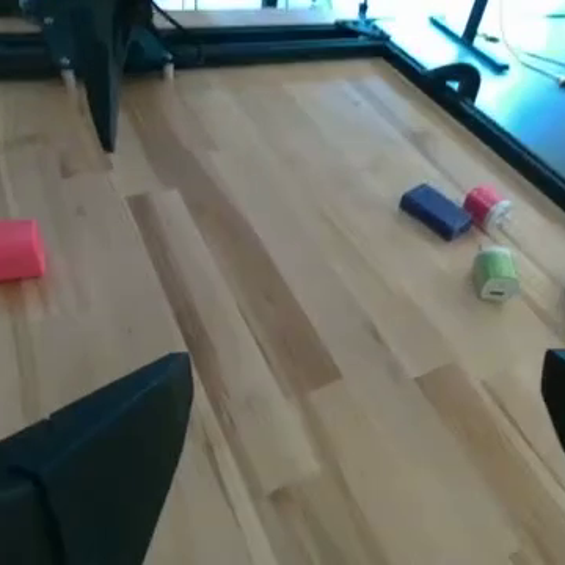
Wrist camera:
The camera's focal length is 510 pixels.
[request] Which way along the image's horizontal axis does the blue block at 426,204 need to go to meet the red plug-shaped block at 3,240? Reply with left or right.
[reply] left
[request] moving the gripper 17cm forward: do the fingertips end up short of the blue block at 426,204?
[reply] yes
